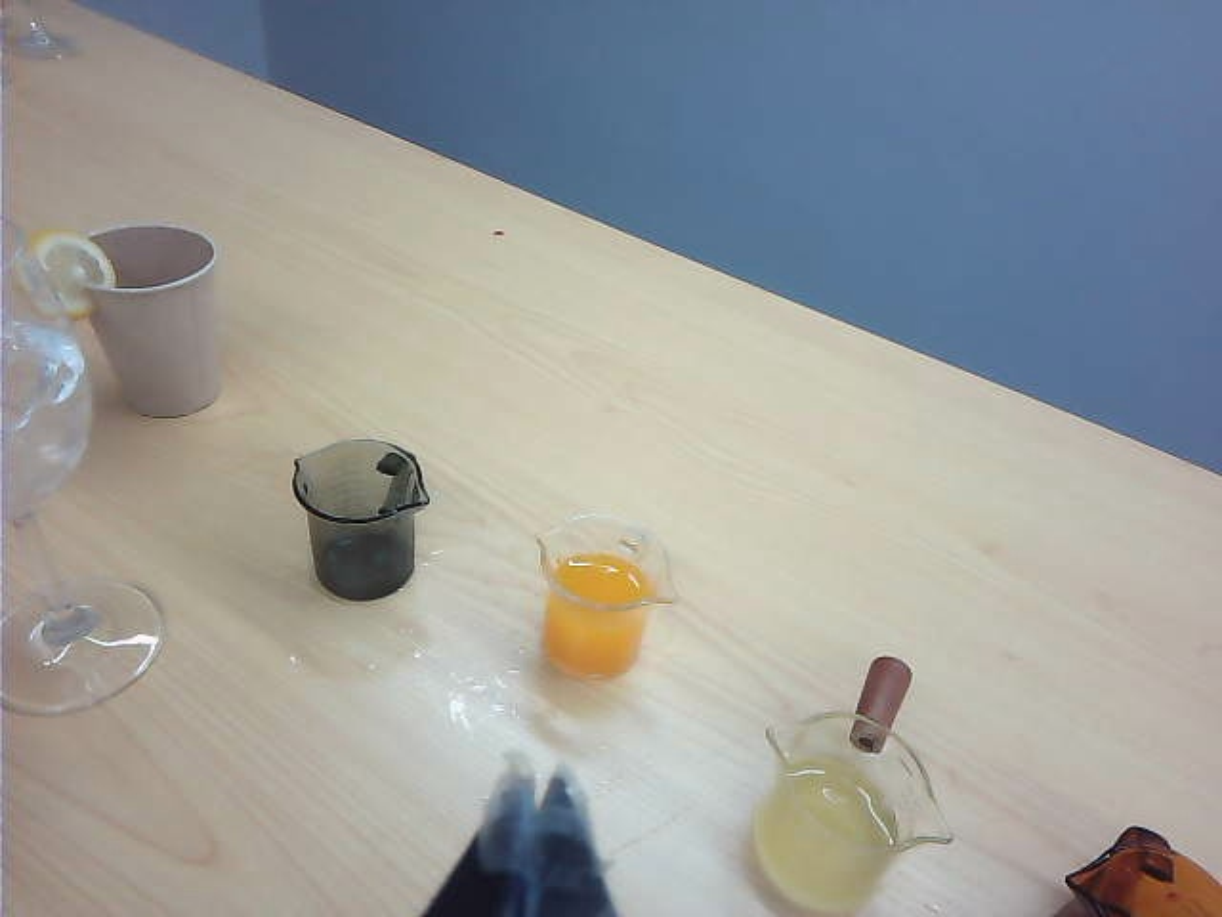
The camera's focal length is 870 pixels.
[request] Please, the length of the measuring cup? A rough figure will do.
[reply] 8 centimetres.
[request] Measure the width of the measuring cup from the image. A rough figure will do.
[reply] 6 centimetres.
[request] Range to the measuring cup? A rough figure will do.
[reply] 40 centimetres.
